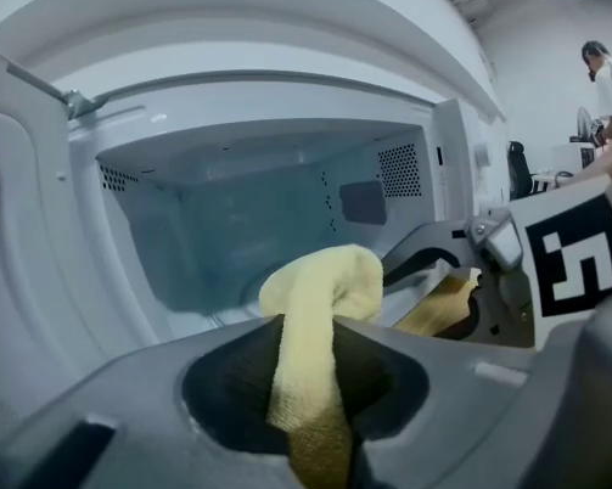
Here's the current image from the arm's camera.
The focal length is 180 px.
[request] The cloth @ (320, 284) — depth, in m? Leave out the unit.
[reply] 0.10
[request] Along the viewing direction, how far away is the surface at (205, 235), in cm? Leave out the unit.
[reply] 32
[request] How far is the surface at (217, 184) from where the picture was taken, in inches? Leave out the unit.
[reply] 12
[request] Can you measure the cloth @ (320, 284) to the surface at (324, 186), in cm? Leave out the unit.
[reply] 32
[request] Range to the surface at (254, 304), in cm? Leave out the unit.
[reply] 23
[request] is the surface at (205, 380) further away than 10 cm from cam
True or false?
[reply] false
